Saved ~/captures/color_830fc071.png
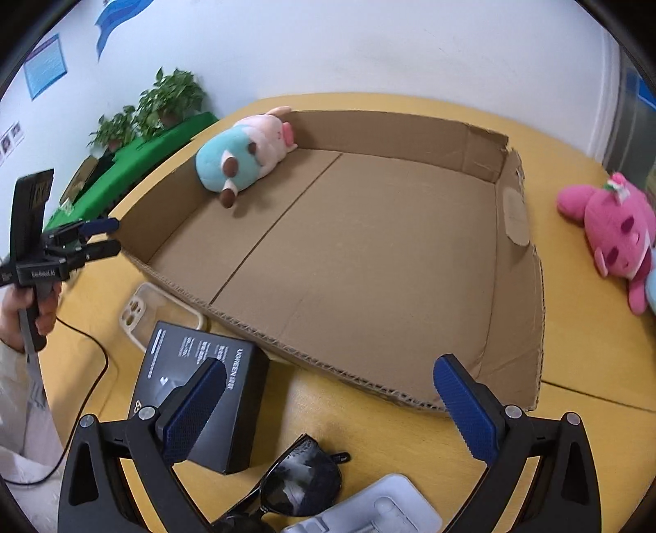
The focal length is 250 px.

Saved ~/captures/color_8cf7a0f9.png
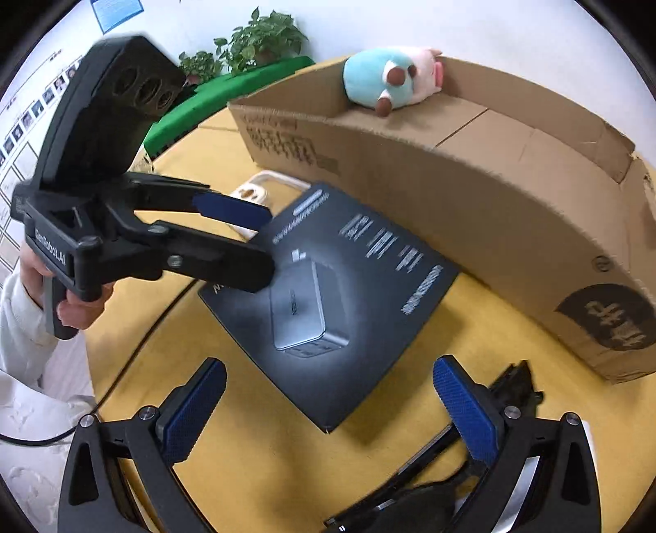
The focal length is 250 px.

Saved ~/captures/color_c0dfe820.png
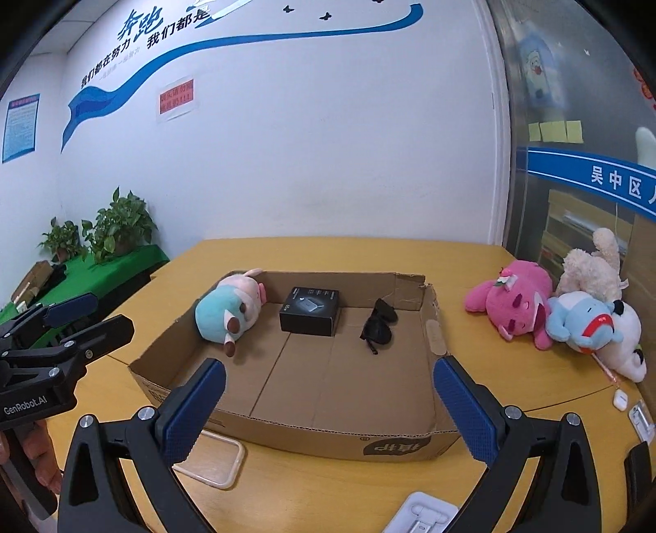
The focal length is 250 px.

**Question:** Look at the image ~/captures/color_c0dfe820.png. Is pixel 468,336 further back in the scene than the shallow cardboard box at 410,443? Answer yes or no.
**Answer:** Yes.

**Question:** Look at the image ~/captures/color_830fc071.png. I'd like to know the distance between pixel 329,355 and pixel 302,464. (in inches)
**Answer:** 3.5

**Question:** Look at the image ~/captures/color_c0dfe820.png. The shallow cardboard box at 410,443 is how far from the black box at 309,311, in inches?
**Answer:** 11.7

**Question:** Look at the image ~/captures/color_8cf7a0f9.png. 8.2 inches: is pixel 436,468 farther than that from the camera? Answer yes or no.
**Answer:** No.

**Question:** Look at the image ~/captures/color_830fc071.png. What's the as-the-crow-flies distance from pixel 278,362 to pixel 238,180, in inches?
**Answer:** 9.8

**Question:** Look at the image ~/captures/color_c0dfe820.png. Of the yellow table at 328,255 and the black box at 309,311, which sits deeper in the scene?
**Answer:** yellow table

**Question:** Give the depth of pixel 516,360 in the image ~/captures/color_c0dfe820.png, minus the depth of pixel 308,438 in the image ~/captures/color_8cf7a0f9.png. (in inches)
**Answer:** 8.8

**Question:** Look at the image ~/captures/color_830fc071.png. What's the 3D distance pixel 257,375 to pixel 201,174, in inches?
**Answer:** 11.5

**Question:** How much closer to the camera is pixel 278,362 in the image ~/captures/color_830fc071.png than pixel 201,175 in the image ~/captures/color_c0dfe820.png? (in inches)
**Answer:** 29.6

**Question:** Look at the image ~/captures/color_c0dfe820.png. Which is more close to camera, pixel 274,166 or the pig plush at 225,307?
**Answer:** pig plush at 225,307

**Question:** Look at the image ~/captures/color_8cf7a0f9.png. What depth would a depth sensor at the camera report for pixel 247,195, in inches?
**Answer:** 9.3

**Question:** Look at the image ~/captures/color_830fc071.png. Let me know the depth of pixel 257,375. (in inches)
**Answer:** 6.9

